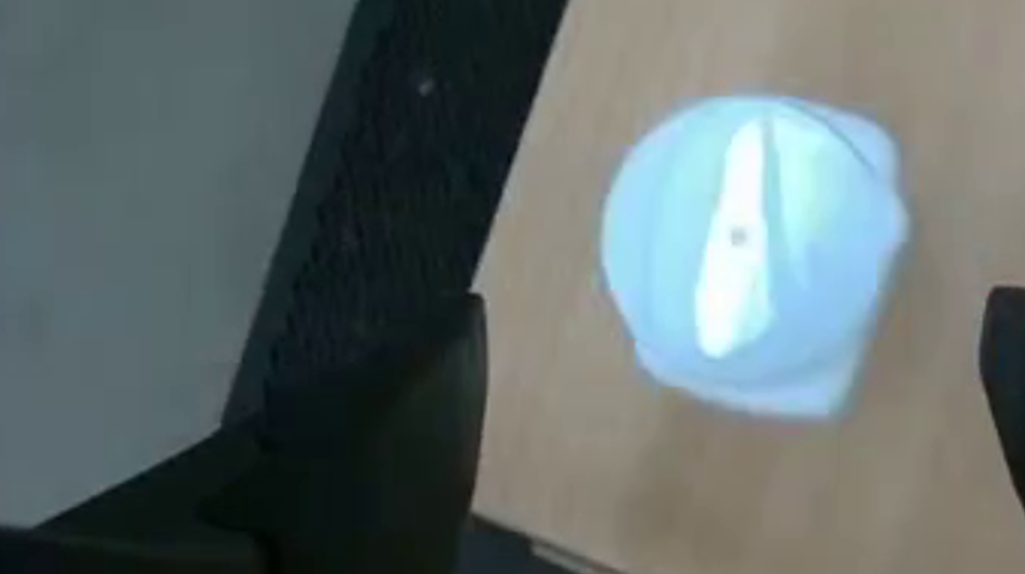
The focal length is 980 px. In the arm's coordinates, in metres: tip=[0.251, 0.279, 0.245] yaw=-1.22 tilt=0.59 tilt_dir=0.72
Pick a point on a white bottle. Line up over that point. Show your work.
White bottle: at (751, 219)
Spot straight below the gripper: (755, 340)
Offset right in the picture ≈ 0.000 m
Offset up in the picture ≈ 0.015 m
Picture right, in the arm's axes = (cos(yaw), sin(yaw)) = (cos(-1.22), sin(-1.22)) = (0.344, -0.939)
Picture up, in the arm's axes = (-sin(yaw), cos(yaw)) = (0.939, 0.344)
Move = offset right * picture right + offset up * picture up = 0.000 * (0.344, -0.939) + 0.015 * (0.939, 0.344) = (0.014, 0.005) m
Target = tip + move = (0.251, 0.279) + (0.014, 0.005) = (0.265, 0.284) m
Length of the move = sqrt(0.014^2 + 0.005^2) = 0.015 m
Lined up already (within 0.02 m)? 0.015 < 0.02, so yes
